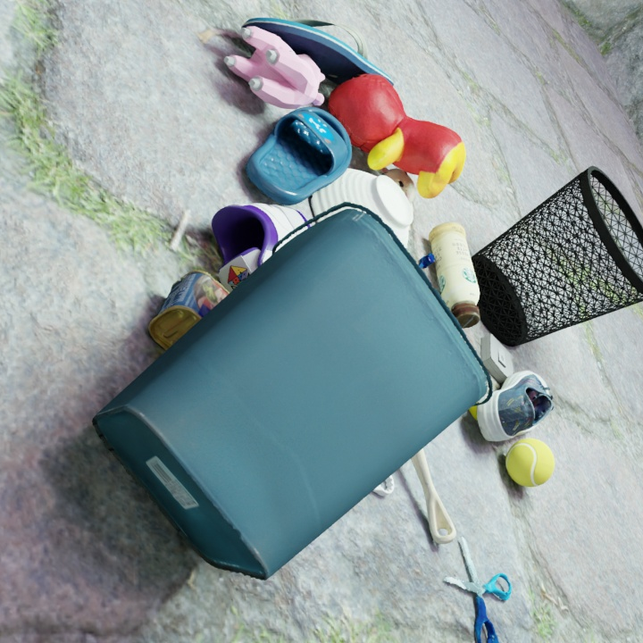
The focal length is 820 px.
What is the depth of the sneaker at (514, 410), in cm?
114.4
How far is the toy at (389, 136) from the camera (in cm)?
116.1
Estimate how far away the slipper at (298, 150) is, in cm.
99.9
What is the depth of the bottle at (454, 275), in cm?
120.1
